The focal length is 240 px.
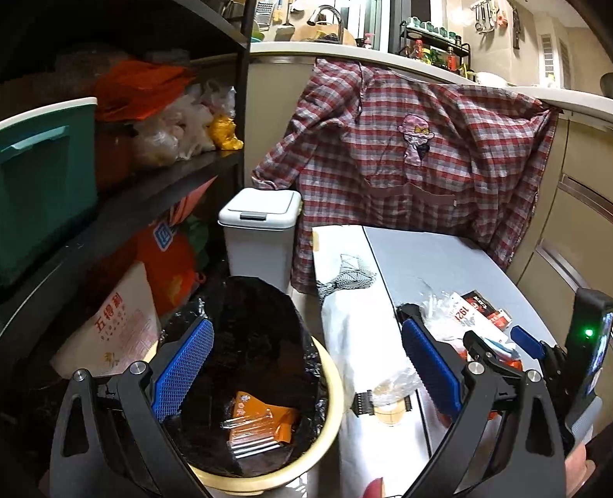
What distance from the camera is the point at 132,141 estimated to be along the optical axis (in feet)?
1.153

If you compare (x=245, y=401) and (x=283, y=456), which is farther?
(x=245, y=401)

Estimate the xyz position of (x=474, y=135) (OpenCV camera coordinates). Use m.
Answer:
(0.423, -0.289, 0.443)

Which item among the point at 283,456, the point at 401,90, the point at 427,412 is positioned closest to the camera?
the point at 427,412

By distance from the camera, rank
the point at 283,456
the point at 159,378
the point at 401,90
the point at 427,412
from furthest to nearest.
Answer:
the point at 401,90 > the point at 283,456 > the point at 427,412 > the point at 159,378

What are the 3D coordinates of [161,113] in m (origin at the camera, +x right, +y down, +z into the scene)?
(-0.337, -0.313, 0.413)

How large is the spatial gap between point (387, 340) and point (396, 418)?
0.120m

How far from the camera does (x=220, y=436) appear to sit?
0.330 metres

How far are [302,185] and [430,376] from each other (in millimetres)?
692

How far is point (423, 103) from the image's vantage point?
1.771 feet

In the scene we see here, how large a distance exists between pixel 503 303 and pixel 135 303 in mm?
734

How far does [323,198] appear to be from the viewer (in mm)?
752

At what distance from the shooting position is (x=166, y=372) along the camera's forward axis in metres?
0.066

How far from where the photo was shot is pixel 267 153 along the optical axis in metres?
0.708

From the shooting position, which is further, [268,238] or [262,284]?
[268,238]

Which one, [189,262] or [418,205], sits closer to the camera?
[189,262]

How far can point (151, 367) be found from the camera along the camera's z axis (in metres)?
0.066

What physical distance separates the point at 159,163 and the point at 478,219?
0.815 metres

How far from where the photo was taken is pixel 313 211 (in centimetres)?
74.5

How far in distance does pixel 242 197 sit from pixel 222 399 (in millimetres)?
513

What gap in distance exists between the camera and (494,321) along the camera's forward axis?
303mm

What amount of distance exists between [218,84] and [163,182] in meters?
0.452

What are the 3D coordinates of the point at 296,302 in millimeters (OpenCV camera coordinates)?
(-33, 182, 798)
